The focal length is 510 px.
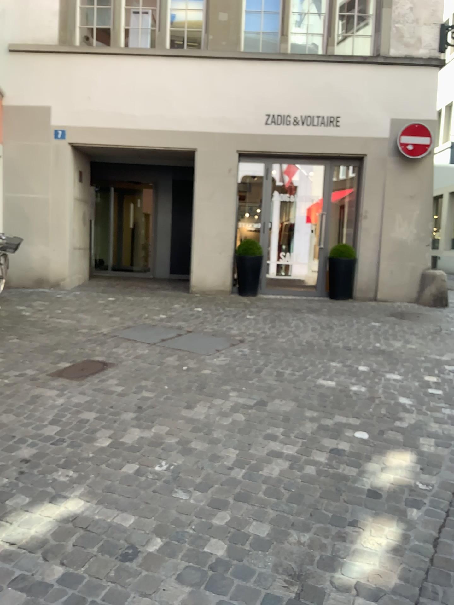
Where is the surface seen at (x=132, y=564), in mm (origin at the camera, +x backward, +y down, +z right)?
(-1991, 1037, -375)

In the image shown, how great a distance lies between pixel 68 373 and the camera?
4230 millimetres

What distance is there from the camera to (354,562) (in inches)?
80.0

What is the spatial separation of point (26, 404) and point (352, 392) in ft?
7.96

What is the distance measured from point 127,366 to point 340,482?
2409 mm

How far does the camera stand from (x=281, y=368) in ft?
15.0

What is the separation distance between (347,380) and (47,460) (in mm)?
2491

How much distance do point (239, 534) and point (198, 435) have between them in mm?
997

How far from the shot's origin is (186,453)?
114 inches

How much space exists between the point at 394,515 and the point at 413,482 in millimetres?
362

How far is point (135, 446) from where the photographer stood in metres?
2.95

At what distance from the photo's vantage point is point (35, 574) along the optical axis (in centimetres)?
194

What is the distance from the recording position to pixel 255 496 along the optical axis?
8.15 ft

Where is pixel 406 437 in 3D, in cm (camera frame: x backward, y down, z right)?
(-320, 86, 113)

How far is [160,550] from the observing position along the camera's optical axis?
6.80 ft

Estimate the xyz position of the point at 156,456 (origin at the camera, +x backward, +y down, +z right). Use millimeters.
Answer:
(-2848, 873, -404)

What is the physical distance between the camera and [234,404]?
368 cm
